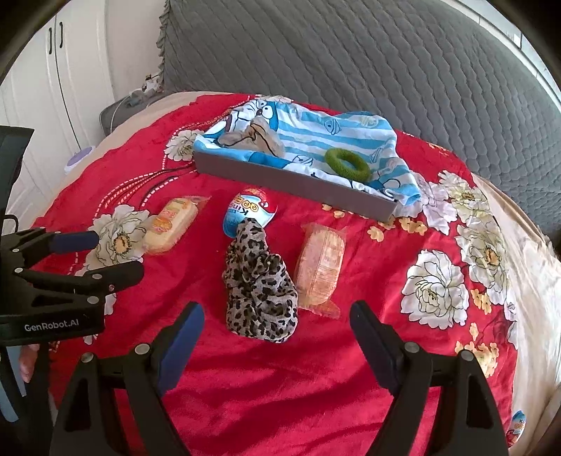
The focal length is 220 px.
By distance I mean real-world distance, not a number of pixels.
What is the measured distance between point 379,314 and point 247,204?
17.3 cm

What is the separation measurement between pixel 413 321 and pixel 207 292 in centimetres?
21.1

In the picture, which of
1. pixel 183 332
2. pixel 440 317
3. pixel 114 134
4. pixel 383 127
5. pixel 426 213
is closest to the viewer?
pixel 183 332

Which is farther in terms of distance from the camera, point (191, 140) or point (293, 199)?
point (191, 140)

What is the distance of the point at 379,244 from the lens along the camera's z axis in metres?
0.237

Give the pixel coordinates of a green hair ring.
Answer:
(347, 163)

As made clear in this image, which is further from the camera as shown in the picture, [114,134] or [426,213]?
[114,134]

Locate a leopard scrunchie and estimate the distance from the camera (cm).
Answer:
(255,290), 16.2 cm

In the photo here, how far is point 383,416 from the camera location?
0.124 m

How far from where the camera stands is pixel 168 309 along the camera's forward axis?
0.184m

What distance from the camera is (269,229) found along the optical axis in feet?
0.803

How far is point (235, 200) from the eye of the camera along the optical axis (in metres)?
0.226

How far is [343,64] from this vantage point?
435mm

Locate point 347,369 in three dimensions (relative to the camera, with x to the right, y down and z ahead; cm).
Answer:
(5.8, 10.6, 15.5)

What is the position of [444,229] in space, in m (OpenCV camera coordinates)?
(0.245, -0.023, 0.248)

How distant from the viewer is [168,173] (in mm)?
305

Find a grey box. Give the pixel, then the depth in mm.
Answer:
[290, 182], 272 mm

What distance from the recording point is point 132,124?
0.438m

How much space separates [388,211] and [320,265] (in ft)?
0.433

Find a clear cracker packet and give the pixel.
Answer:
(320, 266)

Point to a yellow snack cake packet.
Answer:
(171, 224)

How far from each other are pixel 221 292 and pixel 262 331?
2.78 inches
